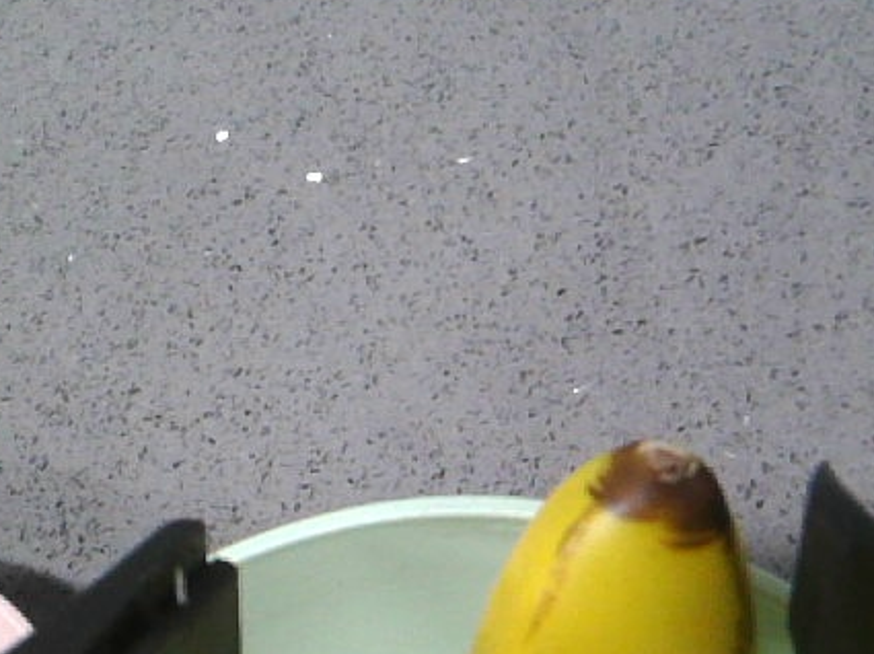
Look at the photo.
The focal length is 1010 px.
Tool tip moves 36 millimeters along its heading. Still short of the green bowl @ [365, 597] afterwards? yes
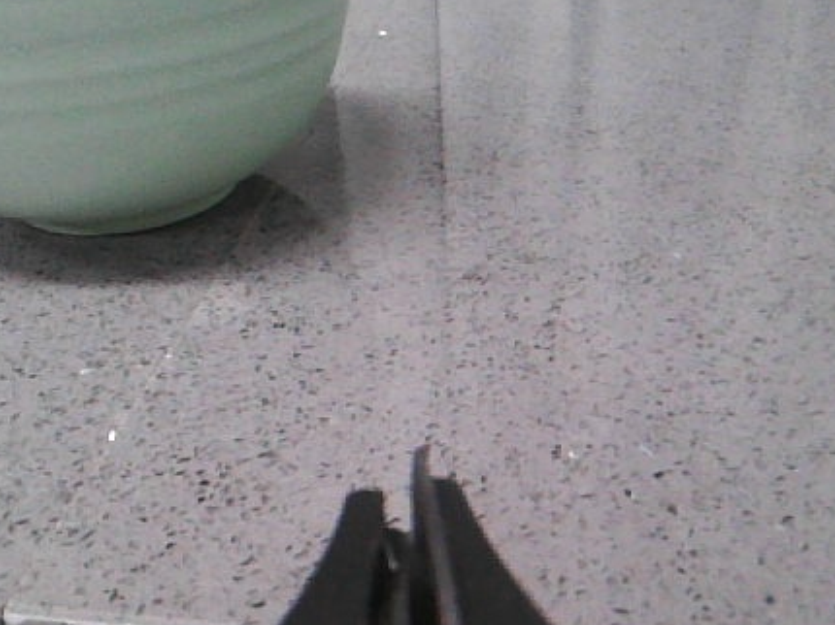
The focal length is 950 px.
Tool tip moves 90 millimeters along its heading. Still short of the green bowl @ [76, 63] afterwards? yes
